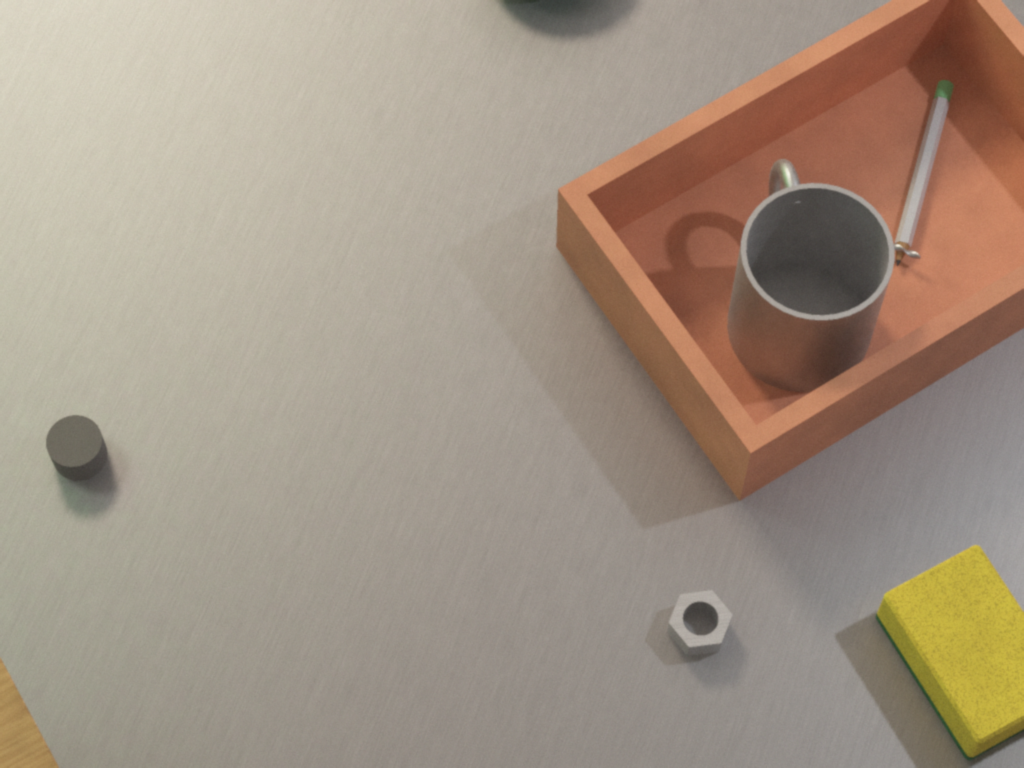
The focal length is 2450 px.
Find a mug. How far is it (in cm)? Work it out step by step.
Location: (810, 274)
Endpoints: (775, 386), (838, 187)
Apparent size = sqrt((838 - 775)**2 + (386 - 187)**2) = 209 px
Actual size ~ 12.9 cm
Distance from the camera = focal length * actual size / apparent size = 2450 * 12.9 / 209 = 151.2 cm
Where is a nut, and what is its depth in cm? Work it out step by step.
Location: (704, 605)
Endpoints: (687, 654), (712, 591)
Apparent size = sqrt((712 - 687)**2 + (654 - 591)**2) = 68 px
Actual size ~ 3.9 cm
Distance from the camera = focal length * actual size / apparent size = 2450 * 3.9 / 68 = 140.5 cm
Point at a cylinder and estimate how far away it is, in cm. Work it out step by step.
Location: (76, 447)
Endpoints: (63, 418), (90, 477)
Apparent size = sqrt((90 - 63)**2 + (477 - 418)**2) = 65 px
Actual size ~ 3.8 cm
Distance from the camera = focal length * actual size / apparent size = 2450 * 3.8 / 65 = 143.2 cm
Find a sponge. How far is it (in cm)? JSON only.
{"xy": [962, 648], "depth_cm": 136.9}
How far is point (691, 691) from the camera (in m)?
1.400
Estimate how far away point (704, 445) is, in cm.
145.2
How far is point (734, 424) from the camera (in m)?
1.385
